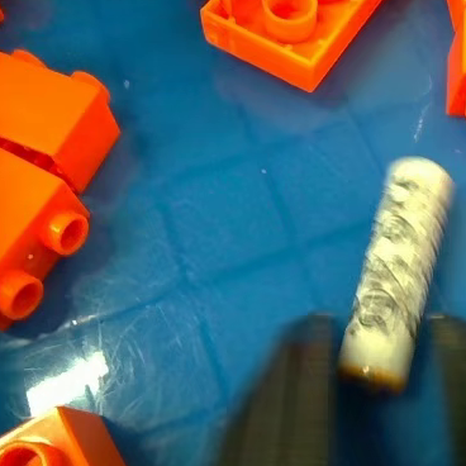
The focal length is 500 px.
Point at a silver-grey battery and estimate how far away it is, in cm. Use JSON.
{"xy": [395, 269], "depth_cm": 10.2}
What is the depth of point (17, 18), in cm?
13.4
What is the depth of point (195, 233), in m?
0.116
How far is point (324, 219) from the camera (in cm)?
11.8
